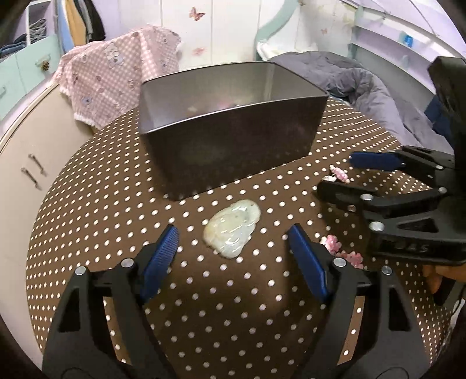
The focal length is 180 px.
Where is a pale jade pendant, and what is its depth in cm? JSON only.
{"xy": [231, 229], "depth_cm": 11.5}
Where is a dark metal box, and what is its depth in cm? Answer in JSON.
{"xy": [229, 131], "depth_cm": 10.8}
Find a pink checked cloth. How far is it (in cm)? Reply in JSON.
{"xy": [116, 69], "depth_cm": 57.5}
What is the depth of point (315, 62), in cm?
103.1
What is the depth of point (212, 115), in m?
0.094
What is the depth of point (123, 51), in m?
0.525
